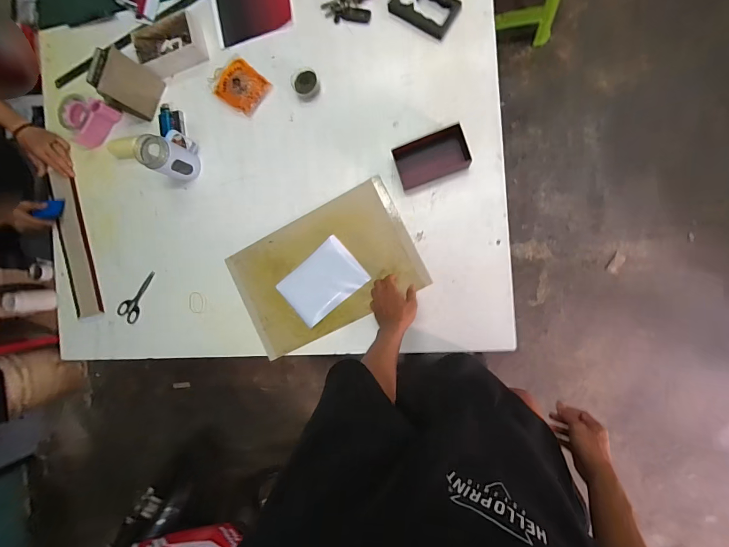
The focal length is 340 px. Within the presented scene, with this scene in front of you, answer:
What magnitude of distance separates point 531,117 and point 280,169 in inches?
44.31

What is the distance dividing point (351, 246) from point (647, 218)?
1259 mm

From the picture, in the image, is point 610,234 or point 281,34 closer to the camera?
point 281,34

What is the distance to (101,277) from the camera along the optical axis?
94.9 centimetres

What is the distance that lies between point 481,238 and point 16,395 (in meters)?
2.043

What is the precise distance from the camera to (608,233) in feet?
4.416

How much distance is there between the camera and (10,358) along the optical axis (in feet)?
4.655

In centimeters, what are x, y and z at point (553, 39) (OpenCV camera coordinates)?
(77.5, -95.9, 138.3)

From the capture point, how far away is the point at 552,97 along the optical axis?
1385 millimetres

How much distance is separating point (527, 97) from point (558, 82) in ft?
0.406

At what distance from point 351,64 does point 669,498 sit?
193.6 cm

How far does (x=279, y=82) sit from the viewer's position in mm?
838

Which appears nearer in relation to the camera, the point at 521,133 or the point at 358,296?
the point at 358,296

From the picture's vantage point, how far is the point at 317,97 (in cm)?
83.3

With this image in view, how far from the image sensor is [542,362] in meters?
1.384

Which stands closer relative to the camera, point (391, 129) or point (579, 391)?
point (391, 129)

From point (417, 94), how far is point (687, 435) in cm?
163.9

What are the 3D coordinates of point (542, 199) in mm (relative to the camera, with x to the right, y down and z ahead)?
(726, -300, 1379)

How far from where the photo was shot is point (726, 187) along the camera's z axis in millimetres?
1285

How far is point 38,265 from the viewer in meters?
1.567

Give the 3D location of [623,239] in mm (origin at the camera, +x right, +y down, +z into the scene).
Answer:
(1028, -135, 1339)
